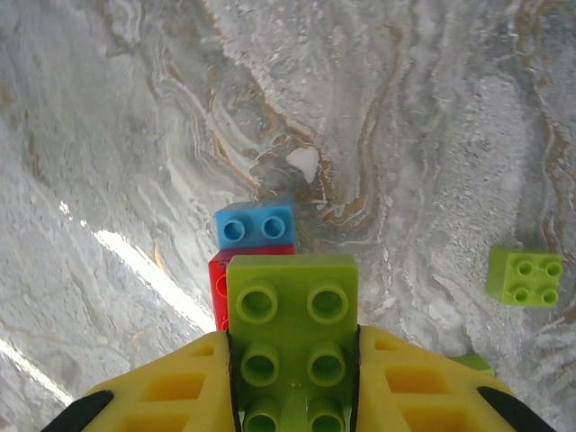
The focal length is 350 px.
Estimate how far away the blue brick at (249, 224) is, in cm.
14.5
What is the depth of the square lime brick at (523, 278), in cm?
20.4
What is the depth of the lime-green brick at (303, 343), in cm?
8.3
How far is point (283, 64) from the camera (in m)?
0.208
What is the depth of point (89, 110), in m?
0.214
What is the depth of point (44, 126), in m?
0.216
